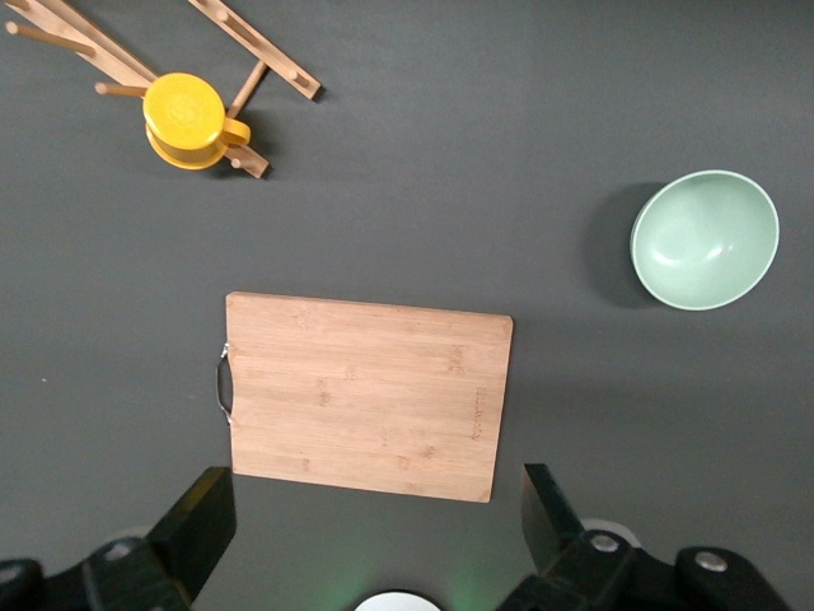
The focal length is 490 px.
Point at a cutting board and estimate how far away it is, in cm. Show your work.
Pixel: (370, 396)
Opposite edges: (232, 383), (503, 410)
Apparent span = sqrt((503 - 232)^2 + (410 - 383)^2) = 272 px
Actual span: about 32.8 cm
Depth = focal length * actual span / apparent span = 490 * 32.8 / 272 = 59.1 cm
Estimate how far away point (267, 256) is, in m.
0.568
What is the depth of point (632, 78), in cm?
48.9
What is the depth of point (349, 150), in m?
0.530
